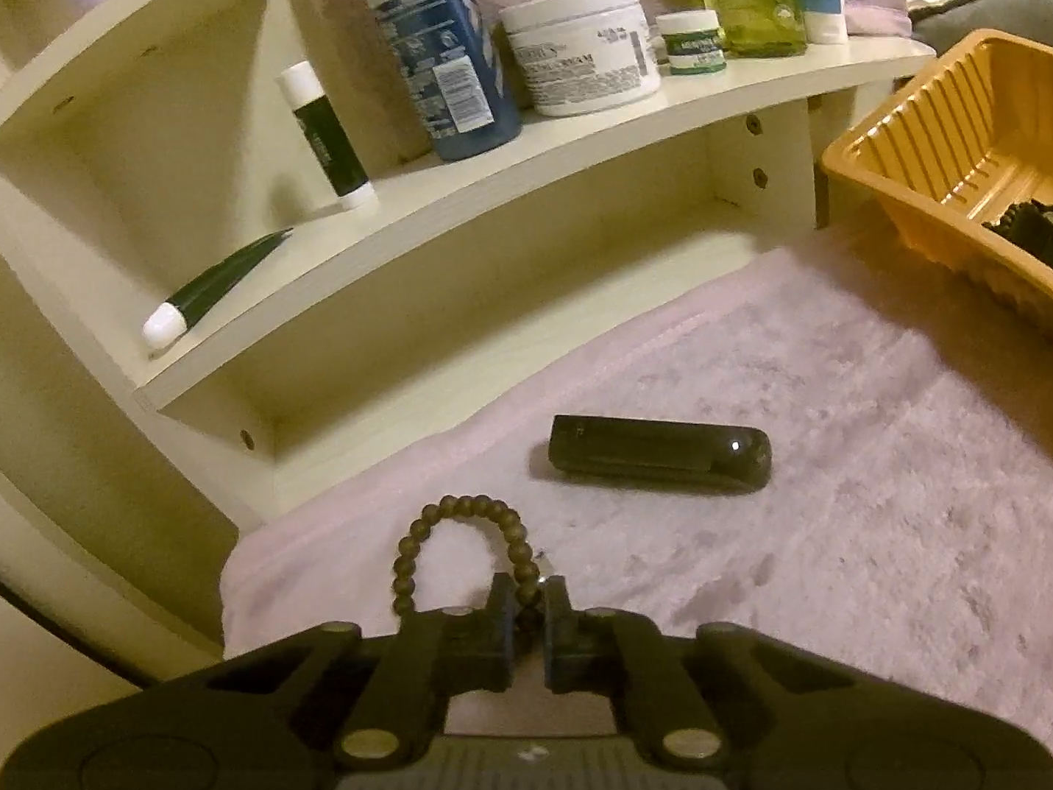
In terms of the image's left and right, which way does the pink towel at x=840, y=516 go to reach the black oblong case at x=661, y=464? Left
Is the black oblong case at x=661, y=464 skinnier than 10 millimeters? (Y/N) N
